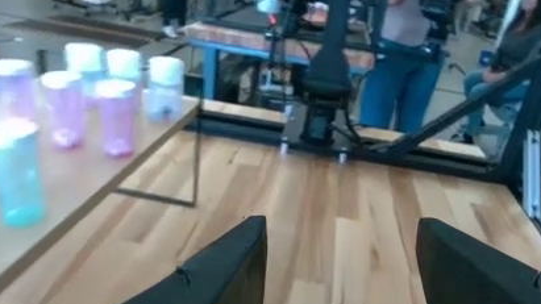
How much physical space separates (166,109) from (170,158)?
9.39 inches

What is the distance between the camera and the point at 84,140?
40.2cm

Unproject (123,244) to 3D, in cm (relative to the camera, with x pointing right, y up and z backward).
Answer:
(-16.6, -10.5, -49.7)

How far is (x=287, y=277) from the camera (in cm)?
47.3

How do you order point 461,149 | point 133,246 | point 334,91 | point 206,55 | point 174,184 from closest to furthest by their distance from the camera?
point 133,246
point 174,184
point 334,91
point 461,149
point 206,55

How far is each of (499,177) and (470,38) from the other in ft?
13.816

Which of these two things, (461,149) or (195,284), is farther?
(461,149)

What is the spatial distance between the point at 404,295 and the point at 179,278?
1.457ft

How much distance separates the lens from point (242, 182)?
653 mm

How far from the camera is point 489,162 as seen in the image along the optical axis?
0.764 metres

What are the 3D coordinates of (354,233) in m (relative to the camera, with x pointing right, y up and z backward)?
(0.113, -0.109, -0.558)

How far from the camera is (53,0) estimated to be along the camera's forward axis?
4.973m

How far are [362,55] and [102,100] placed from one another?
1414mm

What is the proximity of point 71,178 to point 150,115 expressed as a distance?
0.467 ft

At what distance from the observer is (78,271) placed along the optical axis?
1.478ft

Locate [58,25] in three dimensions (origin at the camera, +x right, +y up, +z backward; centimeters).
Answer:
(-198.6, 119.0, -423.8)

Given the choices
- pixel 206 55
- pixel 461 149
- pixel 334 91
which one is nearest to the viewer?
pixel 334 91

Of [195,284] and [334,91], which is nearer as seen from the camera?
[195,284]

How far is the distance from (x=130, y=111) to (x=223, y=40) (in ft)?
4.670

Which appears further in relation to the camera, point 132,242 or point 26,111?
point 132,242

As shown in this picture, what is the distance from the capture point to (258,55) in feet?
5.735

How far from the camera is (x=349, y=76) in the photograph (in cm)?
73.7

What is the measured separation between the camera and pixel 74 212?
305 mm
